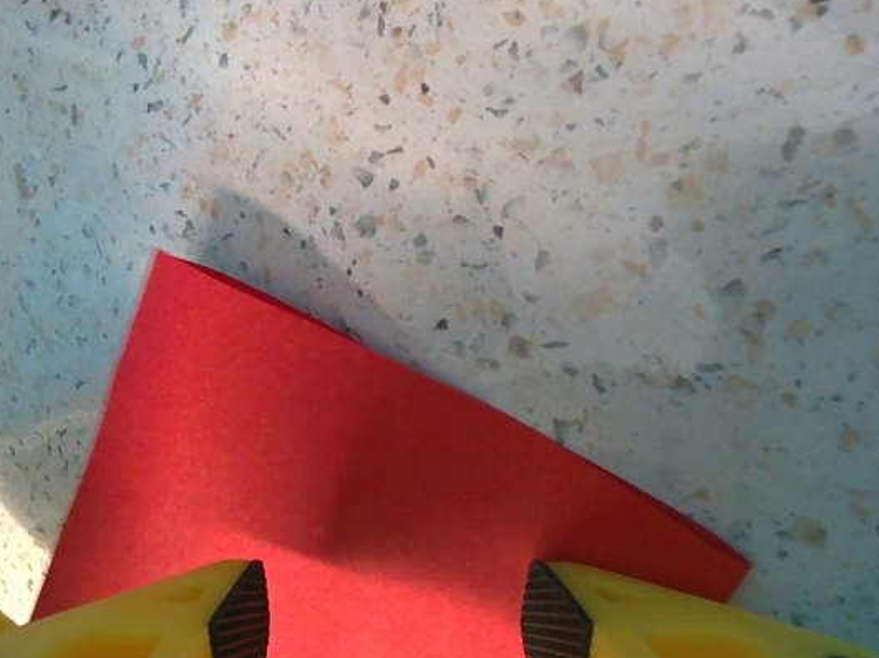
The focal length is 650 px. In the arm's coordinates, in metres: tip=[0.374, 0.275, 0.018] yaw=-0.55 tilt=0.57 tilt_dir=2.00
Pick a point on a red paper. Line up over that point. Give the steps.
Red paper: pixel (395, 504)
Spot straight below the gripper: (422, 570)
Gap right in the picture ≈ -0.004 m
Gap up in the picture ≈ 0.009 m
Picture right, in the arm's axes = (cos(yaw), sin(yaw)) = (cos(-0.55), sin(-0.55)) = (0.853, -0.523)
Picture up, in the arm's axes = (-sin(yaw), cos(yaw)) = (0.523, 0.853)
Move = gap right × picture right + gap up × picture up = -0.004 × (0.853, -0.523) + 0.009 × (0.523, 0.853) = (0.001, 0.010) m
Target = tip + move = (0.374, 0.275) + (0.001, 0.010) = (0.375, 0.285) m
Length of the move = √(0.001² + 0.010²) = 0.010 m
Lined up before moving (within 0.02 m)? 0.010 < 0.02, so yes
